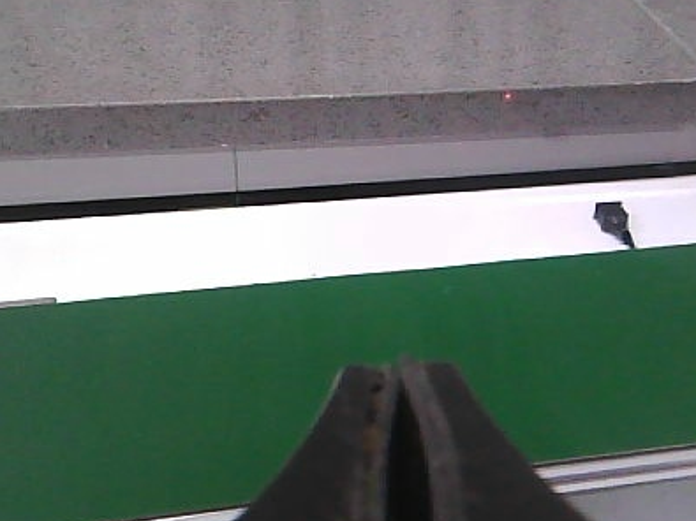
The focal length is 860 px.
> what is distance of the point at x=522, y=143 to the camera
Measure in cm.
68.1 centimetres.
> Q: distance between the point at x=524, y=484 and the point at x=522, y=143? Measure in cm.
approx 61.9 centimetres
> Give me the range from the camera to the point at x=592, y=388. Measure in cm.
I'd estimate 43.3 centimetres.
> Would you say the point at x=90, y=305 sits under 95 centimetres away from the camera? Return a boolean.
true
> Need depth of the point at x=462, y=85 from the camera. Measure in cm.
It's 64.0 centimetres away.
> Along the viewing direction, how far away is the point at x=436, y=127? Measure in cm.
It's roughly 65.2 centimetres from the lens.
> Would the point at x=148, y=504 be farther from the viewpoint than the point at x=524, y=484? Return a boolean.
true
